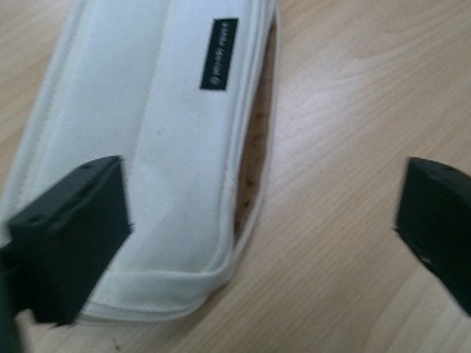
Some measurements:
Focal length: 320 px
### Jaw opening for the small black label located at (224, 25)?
About 15 millimetres.

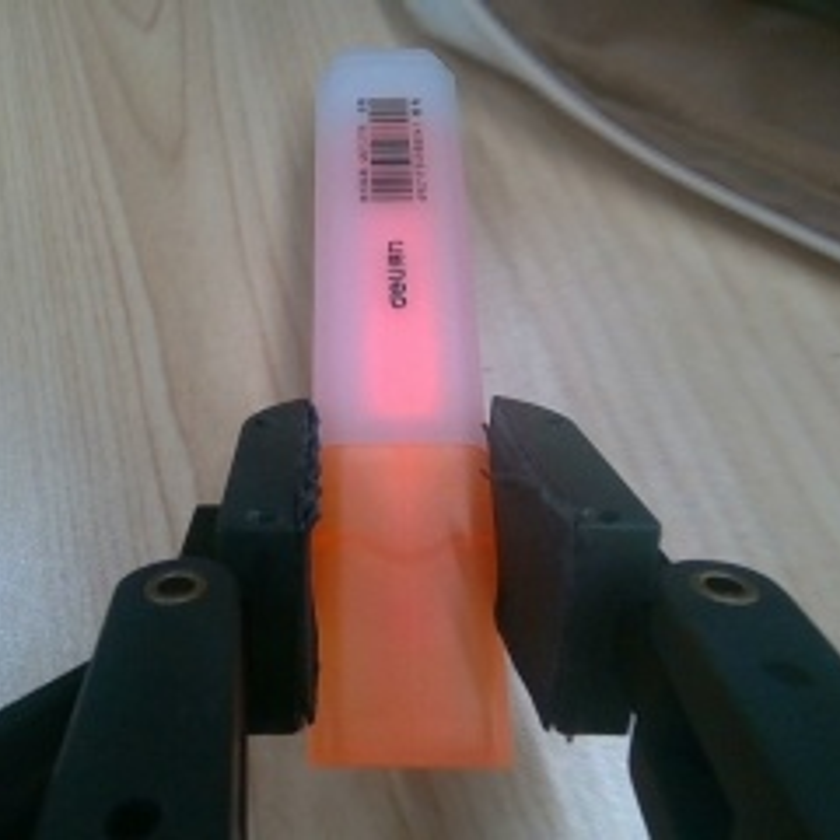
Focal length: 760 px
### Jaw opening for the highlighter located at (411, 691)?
About 20 millimetres.

